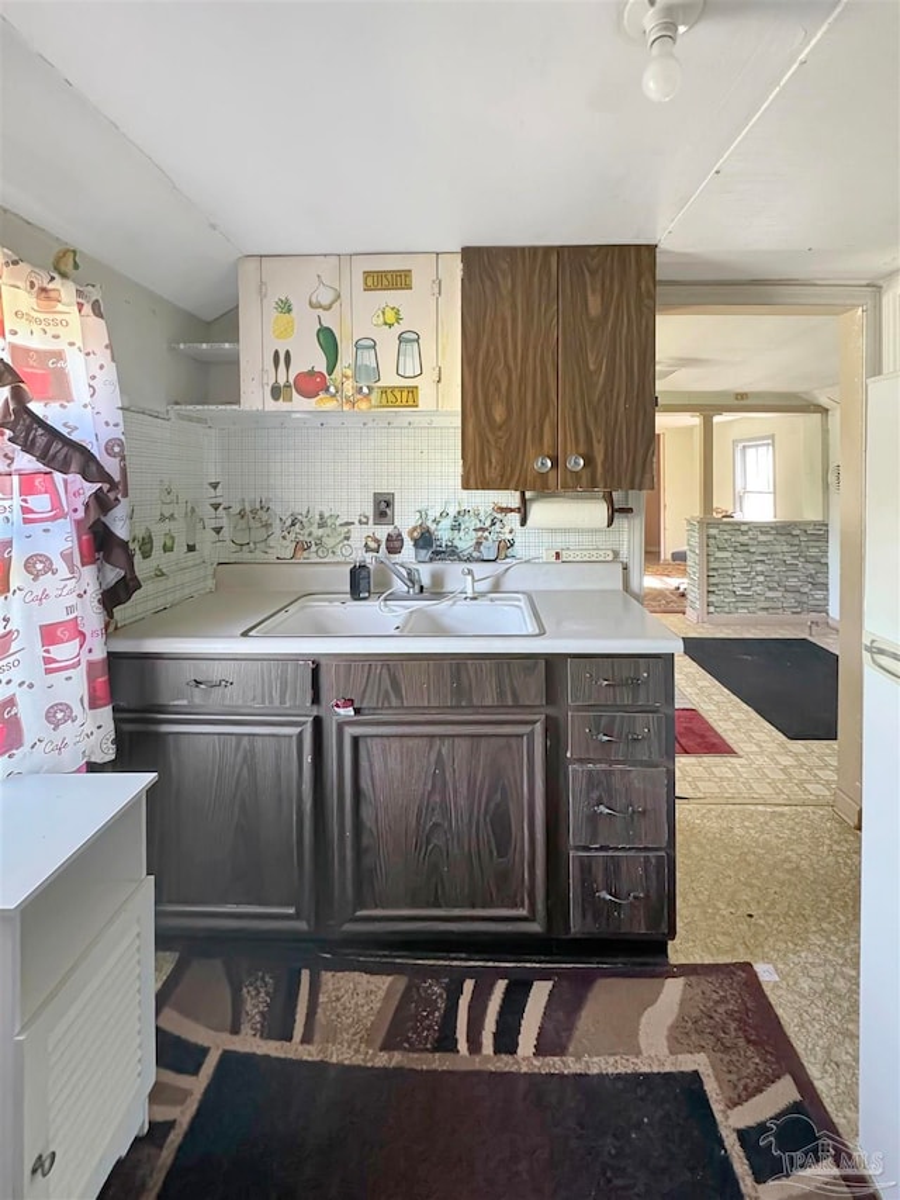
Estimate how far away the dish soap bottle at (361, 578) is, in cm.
241.2
